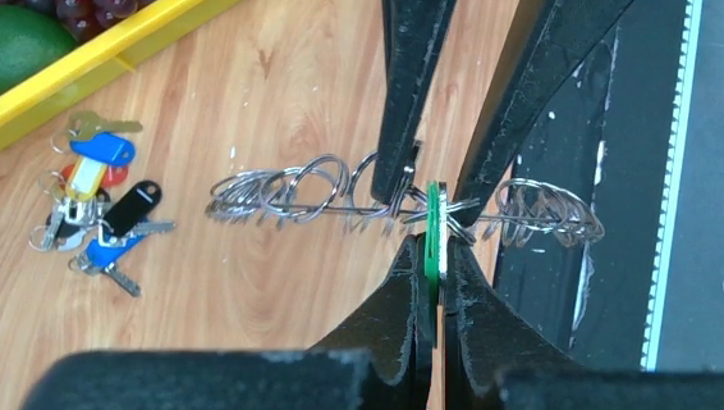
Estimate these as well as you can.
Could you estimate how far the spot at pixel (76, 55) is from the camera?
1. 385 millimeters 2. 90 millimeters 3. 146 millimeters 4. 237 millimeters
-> 1
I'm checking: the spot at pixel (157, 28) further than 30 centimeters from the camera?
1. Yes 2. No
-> 1
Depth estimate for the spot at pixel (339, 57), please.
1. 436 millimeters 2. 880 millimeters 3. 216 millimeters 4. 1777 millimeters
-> 1
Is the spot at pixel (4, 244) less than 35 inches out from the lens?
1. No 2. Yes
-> 2
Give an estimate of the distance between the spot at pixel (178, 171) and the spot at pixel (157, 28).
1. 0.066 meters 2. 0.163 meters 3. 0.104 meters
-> 3
